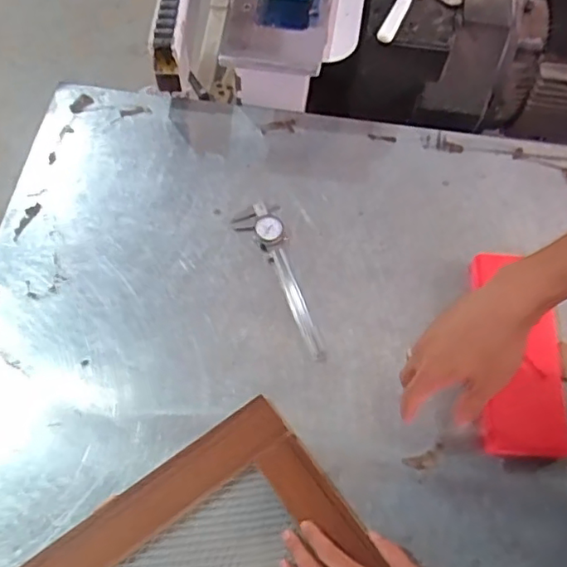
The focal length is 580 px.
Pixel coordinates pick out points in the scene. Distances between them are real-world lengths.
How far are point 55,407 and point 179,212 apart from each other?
0.984 ft

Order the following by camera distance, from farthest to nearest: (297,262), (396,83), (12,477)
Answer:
(396,83), (297,262), (12,477)

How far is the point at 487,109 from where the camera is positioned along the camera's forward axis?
2.870ft

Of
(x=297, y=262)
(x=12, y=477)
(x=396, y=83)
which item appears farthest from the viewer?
(x=396, y=83)

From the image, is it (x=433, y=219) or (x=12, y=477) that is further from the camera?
(x=433, y=219)

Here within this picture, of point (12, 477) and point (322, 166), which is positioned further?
point (322, 166)

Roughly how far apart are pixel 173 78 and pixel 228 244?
0.833ft

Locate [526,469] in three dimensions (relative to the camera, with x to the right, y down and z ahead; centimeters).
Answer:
(27.3, 21.3, 67.8)

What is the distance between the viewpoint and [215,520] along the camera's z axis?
62.5 cm

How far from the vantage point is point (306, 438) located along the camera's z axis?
2.186 feet

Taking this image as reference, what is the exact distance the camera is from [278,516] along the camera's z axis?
0.630 m

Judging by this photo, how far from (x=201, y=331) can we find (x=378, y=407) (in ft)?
0.770

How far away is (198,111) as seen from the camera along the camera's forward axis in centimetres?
85.6

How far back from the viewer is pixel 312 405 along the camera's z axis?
684mm

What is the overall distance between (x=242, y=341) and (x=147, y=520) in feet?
0.769

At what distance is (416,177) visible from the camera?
82.6cm

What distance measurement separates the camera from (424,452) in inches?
26.48

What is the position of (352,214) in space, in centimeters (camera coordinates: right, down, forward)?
(9.1, -9.3, 80.2)

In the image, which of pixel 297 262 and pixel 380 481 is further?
pixel 297 262

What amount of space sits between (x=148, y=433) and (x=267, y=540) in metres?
0.179

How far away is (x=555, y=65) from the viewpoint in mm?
852

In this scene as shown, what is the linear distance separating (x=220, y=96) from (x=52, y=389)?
2.313 feet

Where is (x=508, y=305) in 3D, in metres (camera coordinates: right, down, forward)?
(0.191, 0.020, 0.514)
